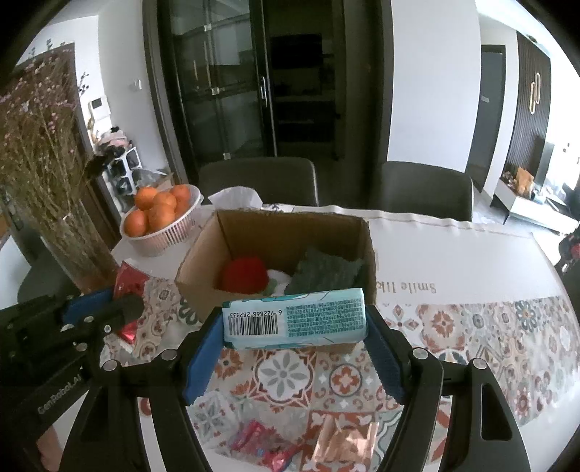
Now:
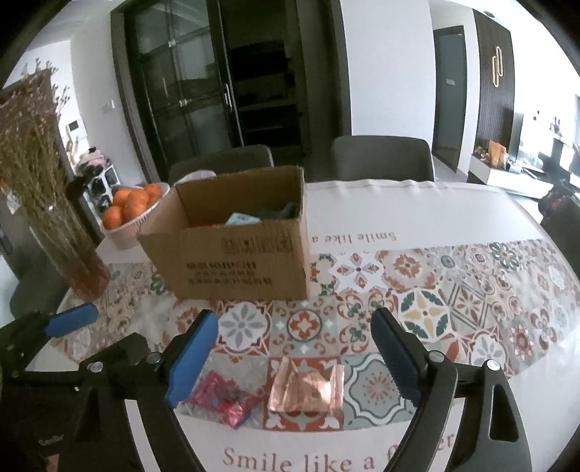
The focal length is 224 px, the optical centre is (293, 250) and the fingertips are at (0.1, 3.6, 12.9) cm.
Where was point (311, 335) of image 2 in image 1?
[351, 391]
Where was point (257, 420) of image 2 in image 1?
[295, 464]
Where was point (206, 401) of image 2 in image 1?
[250, 450]
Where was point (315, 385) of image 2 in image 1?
[355, 443]
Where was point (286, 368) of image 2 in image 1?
[330, 426]
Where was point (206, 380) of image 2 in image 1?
[248, 429]
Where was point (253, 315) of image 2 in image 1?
[295, 365]
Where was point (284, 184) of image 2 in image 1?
[345, 233]
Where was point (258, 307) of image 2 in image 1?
[301, 357]
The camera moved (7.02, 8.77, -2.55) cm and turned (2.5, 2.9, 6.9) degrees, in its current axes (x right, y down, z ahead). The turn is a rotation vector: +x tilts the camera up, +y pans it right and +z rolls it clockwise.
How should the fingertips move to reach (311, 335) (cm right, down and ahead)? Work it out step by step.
Match in image 1: (351, 391)
Lens distortion: too large to triangulate
Estimated depth ≈ 28.9 cm
Right of the camera ≈ 2.4 cm
Down from the camera ≈ 11.6 cm
From the fingertips = (right, down, depth) - fingertips = (2.4, 11.6, 28.9) - (0.1, 3.6, 12.9) = (2.3, 8.0, 16.0) cm
Would closing now pinch that exact spot? no
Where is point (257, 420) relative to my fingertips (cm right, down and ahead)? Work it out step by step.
Match in image 1: (295, 464)
Lens distortion: too large to triangulate
Estimated depth ≈ 20.7 cm
Right of the camera ≈ -4.3 cm
Down from the camera ≈ 20.2 cm
From the fingertips = (right, down, depth) - fingertips = (-4.3, 20.2, 20.7) - (0.1, 3.6, 12.9) = (-4.4, 16.6, 7.8) cm
Would closing now pinch that exact spot? no
